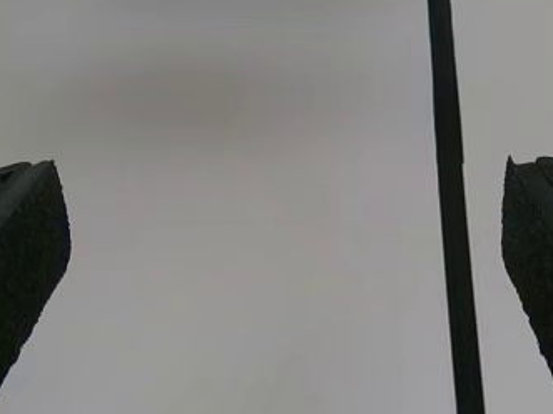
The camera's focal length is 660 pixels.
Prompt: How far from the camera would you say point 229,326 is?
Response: approx. 430 millimetres

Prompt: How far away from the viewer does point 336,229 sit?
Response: approx. 448 millimetres

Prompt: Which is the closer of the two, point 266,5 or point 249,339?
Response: point 249,339

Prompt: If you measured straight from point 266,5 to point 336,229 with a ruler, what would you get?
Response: approx. 191 millimetres

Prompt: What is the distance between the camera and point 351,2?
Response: approx. 508 millimetres

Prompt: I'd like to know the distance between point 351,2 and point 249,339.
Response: approx. 270 millimetres

